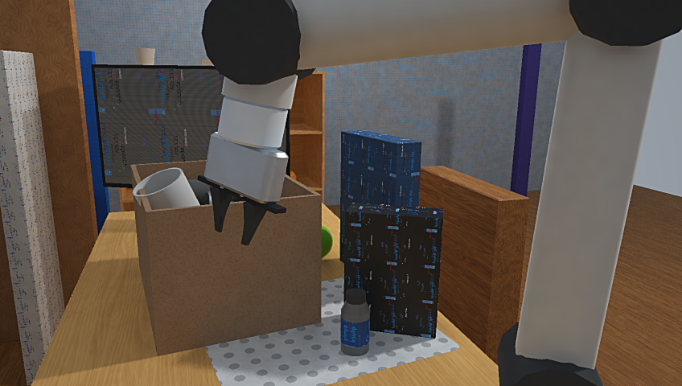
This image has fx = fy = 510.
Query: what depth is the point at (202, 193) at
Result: about 102.8 centimetres
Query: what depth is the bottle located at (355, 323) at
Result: about 74.8 centimetres
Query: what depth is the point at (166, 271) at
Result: about 73.3 centimetres
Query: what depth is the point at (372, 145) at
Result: about 97.5 centimetres
